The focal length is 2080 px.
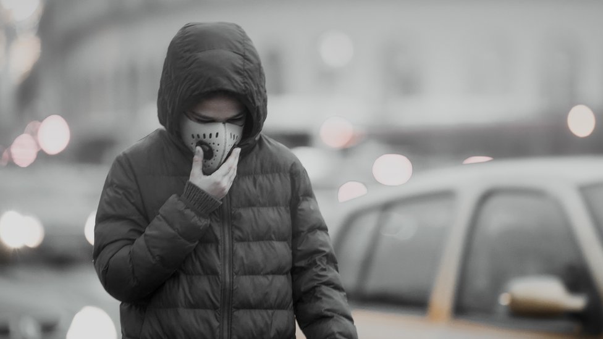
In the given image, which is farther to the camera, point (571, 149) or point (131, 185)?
point (571, 149)

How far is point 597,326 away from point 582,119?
3159mm

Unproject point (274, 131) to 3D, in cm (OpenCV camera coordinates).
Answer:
(-64, -89, 4812)

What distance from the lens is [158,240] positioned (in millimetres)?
4910

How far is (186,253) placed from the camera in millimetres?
4937

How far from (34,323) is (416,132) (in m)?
39.6

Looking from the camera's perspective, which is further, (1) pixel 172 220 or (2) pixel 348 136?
(2) pixel 348 136

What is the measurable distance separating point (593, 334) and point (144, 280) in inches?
72.1

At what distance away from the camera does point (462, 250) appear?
739 cm

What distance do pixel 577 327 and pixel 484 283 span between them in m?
0.94

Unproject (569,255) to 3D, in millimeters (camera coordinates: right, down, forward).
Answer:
(877, 283, 6793)

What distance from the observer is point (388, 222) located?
8273 millimetres

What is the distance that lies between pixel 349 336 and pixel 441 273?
2240 mm

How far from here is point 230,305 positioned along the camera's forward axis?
16.3 feet

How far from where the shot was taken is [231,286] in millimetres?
4969

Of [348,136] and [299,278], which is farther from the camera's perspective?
[348,136]

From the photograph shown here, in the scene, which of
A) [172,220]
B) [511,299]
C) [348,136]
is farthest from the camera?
[348,136]

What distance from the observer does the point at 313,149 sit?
41.6 m

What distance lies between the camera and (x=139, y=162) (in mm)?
5223

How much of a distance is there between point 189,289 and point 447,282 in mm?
2470

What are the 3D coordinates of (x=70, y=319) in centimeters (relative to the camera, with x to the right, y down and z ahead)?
(-127, 83, 1146)

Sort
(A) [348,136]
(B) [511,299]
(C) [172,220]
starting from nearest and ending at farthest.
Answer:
(C) [172,220] → (B) [511,299] → (A) [348,136]

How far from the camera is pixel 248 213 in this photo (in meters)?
5.12
